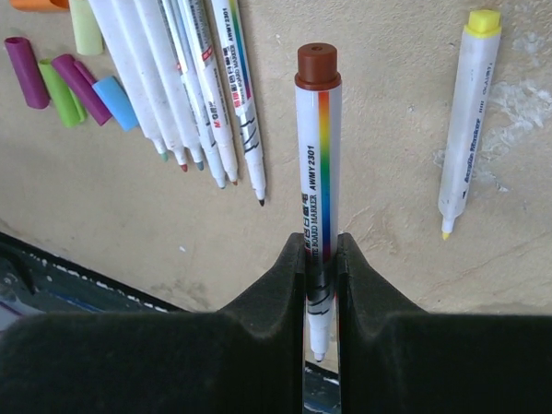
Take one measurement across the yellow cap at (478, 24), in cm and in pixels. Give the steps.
Actual size: about 1.1 cm
Opposite edges: (467, 24), (499, 24)
Size in the image = 499 - 467 = 32 px
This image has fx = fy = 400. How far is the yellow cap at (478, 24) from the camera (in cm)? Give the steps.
Distance = focal length * actual size / size in the image = 400 * 1.1 / 32 = 13.8 cm
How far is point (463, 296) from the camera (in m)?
0.238
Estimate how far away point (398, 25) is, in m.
0.156
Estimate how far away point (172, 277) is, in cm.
34.9
